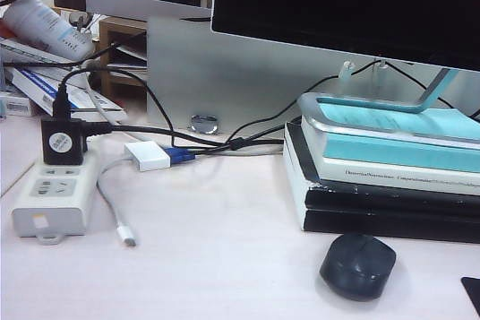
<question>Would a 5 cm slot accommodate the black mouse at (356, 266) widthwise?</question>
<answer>yes</answer>
